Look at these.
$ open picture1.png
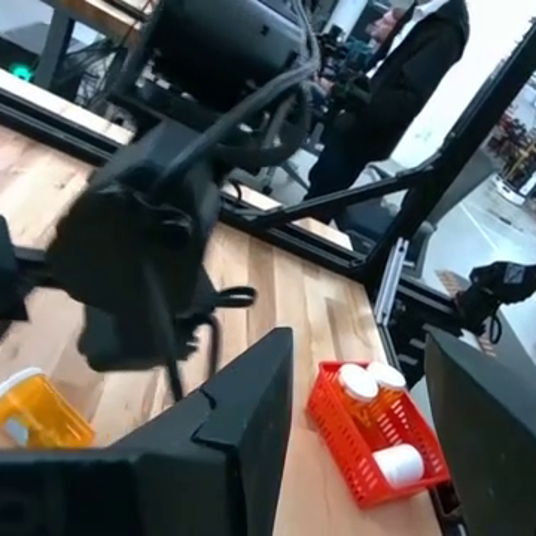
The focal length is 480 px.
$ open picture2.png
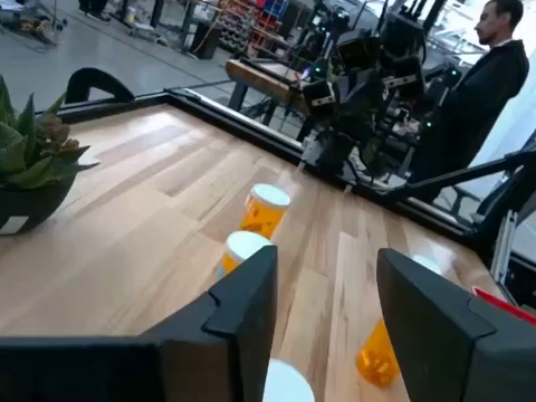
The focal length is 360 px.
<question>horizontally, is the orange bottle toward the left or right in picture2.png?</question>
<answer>Right</answer>
